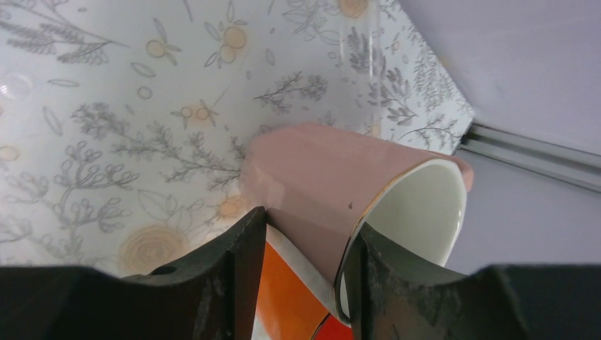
<question>Moving right, would the mug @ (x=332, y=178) be retreating from the gripper? Write 1 for yes and 0 for no.</question>
<answer>1</answer>
<question>Hey, how would you shift the mug @ (x=332, y=178) so it ends up where the orange cup @ (x=295, y=318) is? Use the camera's left/right, up/down and forward/back. Answer in inches.</question>
<answer>left: 0.7 / down: 3.1 / forward: 1.8</answer>
